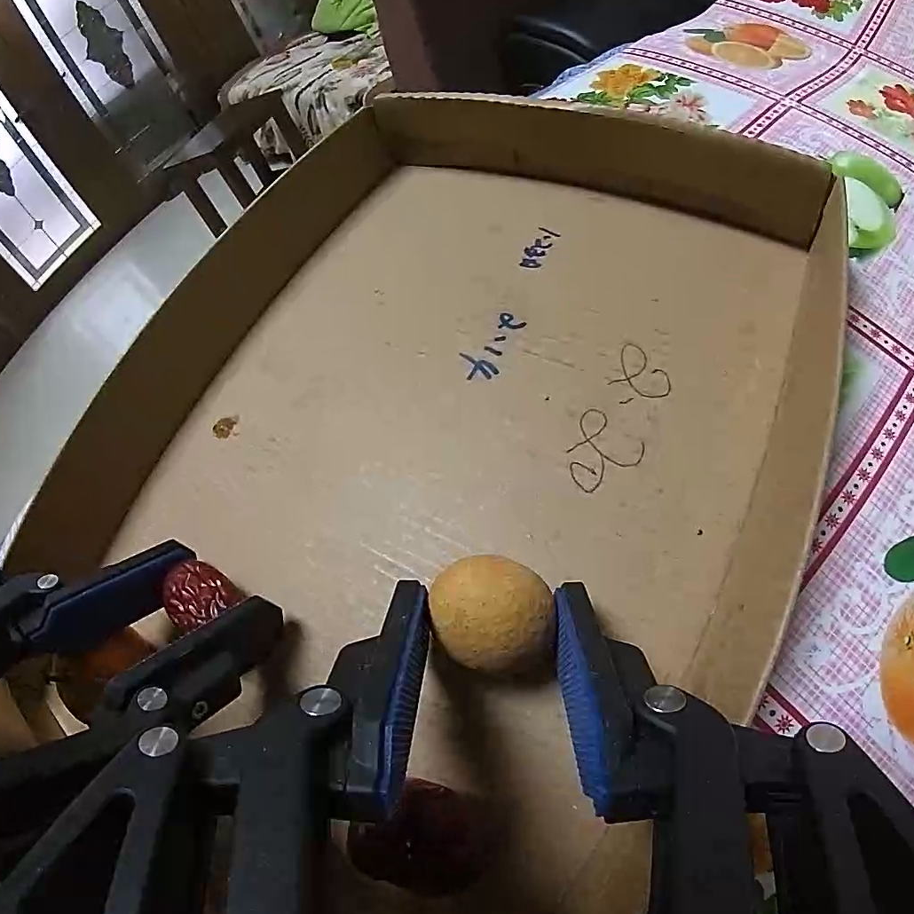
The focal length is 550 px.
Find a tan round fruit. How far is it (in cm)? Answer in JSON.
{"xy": [492, 613], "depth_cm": 10.9}
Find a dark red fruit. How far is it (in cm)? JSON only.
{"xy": [433, 846], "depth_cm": 9.1}
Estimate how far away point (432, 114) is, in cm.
20.5
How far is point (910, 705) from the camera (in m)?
0.098
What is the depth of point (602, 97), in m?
0.245
